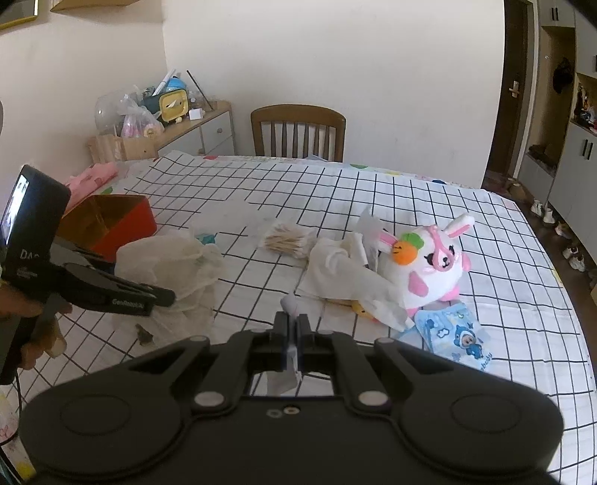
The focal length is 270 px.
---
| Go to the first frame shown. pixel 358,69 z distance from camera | 0.973 meters |
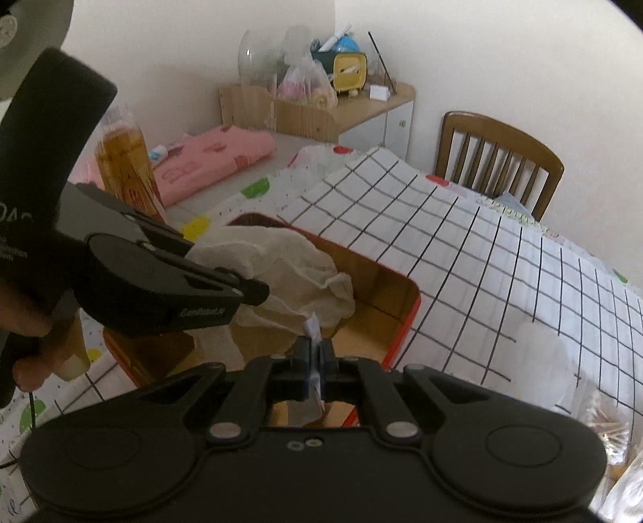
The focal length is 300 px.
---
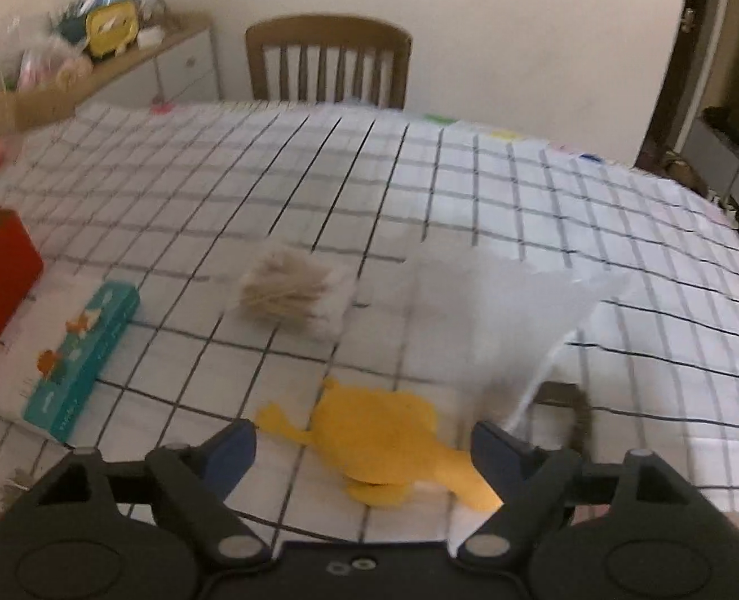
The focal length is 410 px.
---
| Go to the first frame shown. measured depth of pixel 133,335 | 0.279 meters |
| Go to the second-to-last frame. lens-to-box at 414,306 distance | 0.204 meters |
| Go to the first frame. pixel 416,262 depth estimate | 0.249 meters |
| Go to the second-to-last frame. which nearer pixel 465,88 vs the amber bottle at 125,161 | the amber bottle at 125,161 |
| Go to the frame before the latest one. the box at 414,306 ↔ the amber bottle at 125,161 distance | 0.327 meters |
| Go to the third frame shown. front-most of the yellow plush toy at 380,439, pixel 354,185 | the yellow plush toy at 380,439 |
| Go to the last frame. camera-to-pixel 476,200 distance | 0.346 meters |
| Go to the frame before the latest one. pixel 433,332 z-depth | 0.260 meters |
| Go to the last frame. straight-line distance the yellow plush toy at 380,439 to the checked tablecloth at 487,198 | 0.246 meters |
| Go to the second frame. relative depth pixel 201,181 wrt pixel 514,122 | -0.329 meters |
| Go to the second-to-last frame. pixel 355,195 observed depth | 0.410 meters |
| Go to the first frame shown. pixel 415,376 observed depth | 0.064 meters |
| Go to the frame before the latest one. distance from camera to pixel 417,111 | 0.954 meters |
